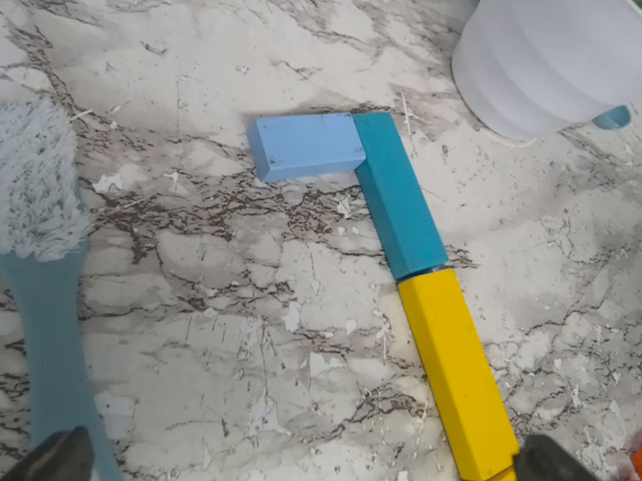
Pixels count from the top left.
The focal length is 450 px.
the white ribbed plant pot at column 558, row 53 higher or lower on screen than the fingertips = Higher.
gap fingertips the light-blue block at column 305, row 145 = 16 centimeters.
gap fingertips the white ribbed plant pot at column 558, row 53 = 25 centimeters.
